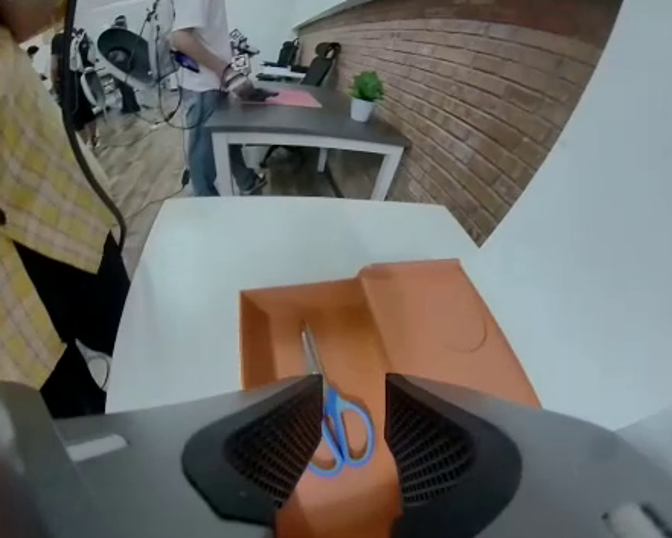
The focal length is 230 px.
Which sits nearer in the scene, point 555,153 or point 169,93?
point 555,153

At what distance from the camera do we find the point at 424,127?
0.813m

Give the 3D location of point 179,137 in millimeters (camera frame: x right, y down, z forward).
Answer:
(-1908, -1552, 2264)

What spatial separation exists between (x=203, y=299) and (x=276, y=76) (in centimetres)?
283.5

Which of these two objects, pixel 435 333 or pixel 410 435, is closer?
pixel 410 435

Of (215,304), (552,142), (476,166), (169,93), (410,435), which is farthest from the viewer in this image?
(169,93)

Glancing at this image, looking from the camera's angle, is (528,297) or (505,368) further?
(528,297)

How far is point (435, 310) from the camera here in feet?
0.725

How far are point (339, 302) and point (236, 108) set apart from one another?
96.3 centimetres

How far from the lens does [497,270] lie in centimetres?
40.3

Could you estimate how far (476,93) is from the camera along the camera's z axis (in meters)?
0.545

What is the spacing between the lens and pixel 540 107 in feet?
1.229

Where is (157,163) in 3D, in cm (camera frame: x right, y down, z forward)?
(-180.1, -103.5, 188.3)

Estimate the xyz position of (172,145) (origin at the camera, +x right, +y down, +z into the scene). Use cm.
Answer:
(-186.5, -137.6, 213.4)

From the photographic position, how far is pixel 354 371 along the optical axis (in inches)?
9.46

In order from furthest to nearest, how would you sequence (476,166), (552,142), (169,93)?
(169,93), (476,166), (552,142)

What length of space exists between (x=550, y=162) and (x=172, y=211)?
2.088 ft

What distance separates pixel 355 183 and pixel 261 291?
1.424 metres

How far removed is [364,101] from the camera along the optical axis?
88.1 centimetres

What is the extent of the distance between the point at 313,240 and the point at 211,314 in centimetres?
18.1

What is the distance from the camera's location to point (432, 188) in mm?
833

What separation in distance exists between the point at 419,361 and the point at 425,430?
122mm

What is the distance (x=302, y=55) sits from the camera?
8.367ft
